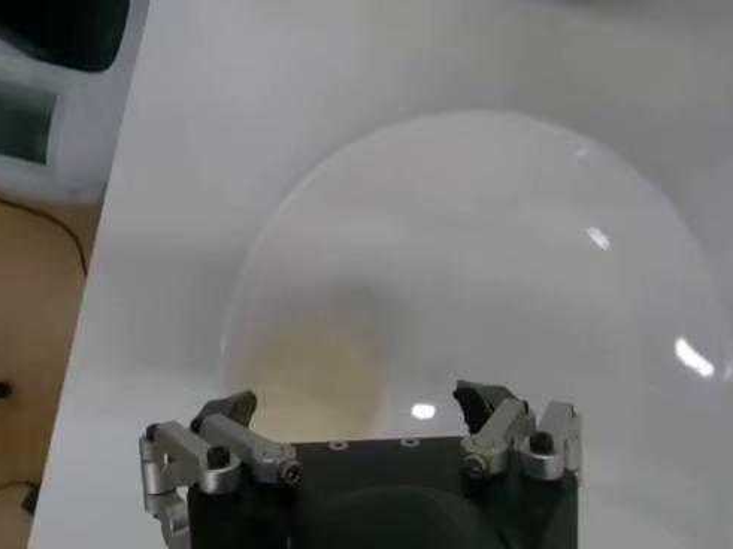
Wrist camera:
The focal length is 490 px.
From the viewpoint of this shot, is the spot at (369, 196) under 0.17 m away? Reply YES or NO. -> NO
What's the camera's distance to the plate seen at (568, 282)? Answer in a sentence. -> Along the camera's viewing axis, the plate seen at (568, 282) is 0.328 m out.
Camera distance of the pale baozi seen at (312, 351)? Answer in a sentence. -> The depth of the pale baozi seen at (312, 351) is 0.304 m.
The spot at (44, 490) is less than 0.68 m from camera, true? Reply YES or NO. -> YES
The spot at (596, 115) — depth? Answer in a sentence. -> Measured from the camera, the spot at (596, 115) is 0.346 m away.
What is the distance between the plate seen at (568, 282) and the pale baozi seen at (312, 351), measured point to point? Answer in a sentence. -> The vector from the plate seen at (568, 282) to the pale baozi seen at (312, 351) has a length of 0.171 m.
